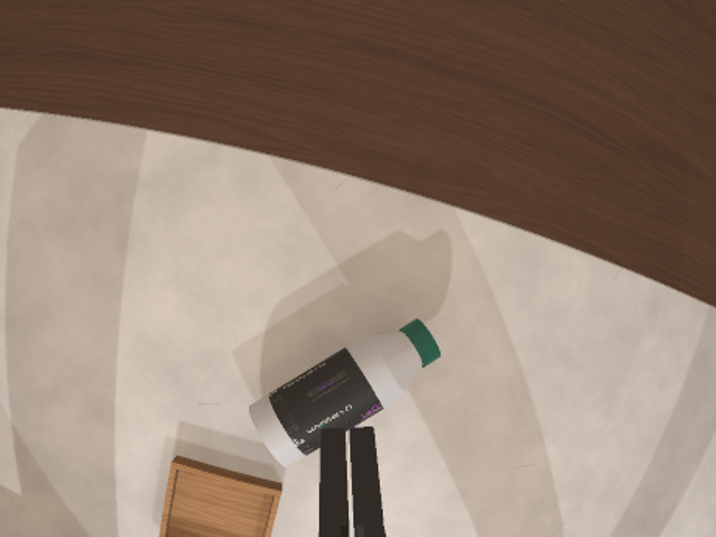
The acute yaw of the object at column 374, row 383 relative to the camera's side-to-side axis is 31°.
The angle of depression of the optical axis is 81°.
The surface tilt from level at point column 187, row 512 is 0°.
